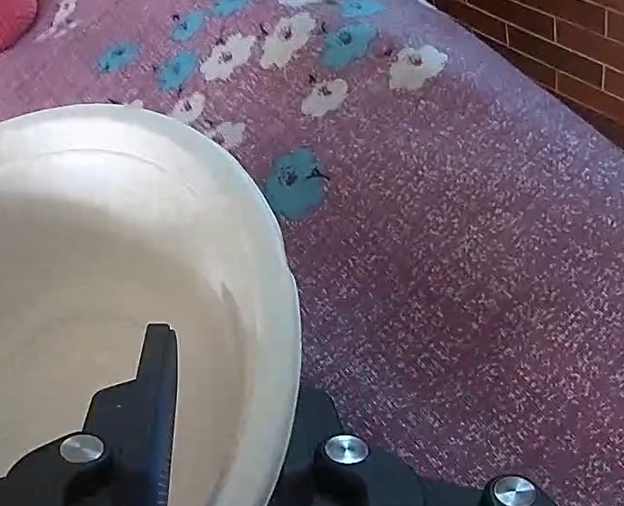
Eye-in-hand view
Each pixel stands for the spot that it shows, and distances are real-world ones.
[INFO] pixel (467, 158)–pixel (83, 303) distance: 11.9 cm.
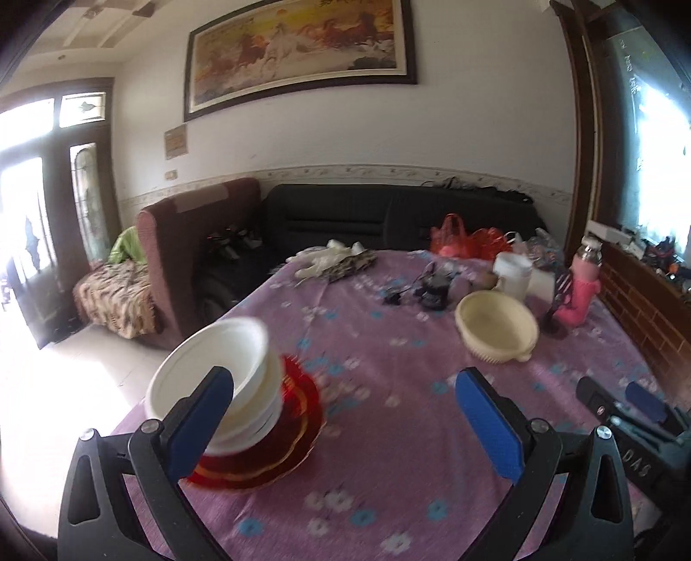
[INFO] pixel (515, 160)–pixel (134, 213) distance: 364.0 cm.
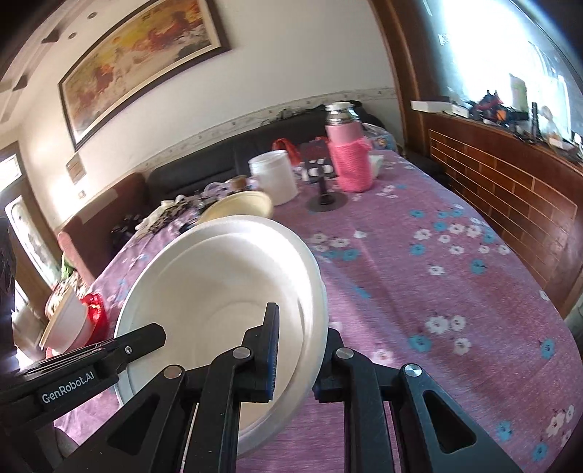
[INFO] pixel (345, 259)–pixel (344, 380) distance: 23.8 cm.
